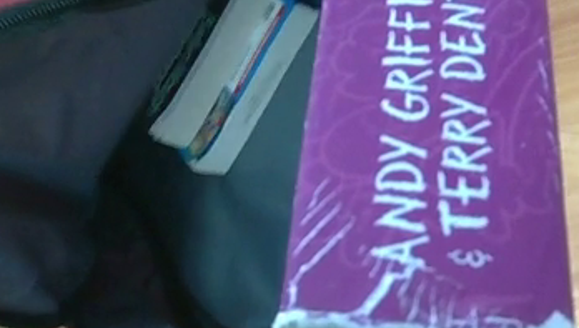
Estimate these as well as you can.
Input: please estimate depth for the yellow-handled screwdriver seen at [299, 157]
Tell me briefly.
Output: I don't see any yellow-handled screwdriver in this image.
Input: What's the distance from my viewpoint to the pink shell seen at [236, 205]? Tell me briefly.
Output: I don't see any pink shell in this image.
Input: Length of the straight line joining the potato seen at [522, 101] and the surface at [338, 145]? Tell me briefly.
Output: I can't see the potato here.
